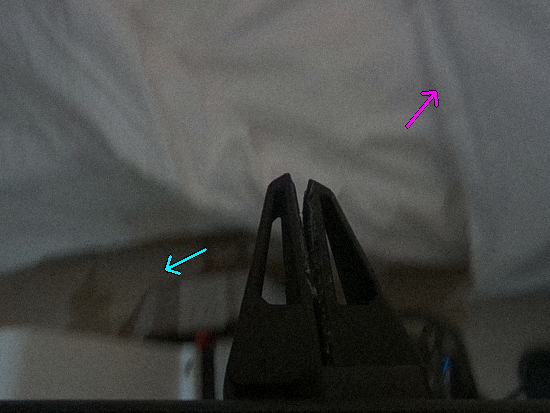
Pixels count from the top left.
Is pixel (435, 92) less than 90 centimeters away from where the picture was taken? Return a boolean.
True
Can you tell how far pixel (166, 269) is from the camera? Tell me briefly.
About 108 centimeters.
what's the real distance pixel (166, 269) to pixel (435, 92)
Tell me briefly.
90 centimeters
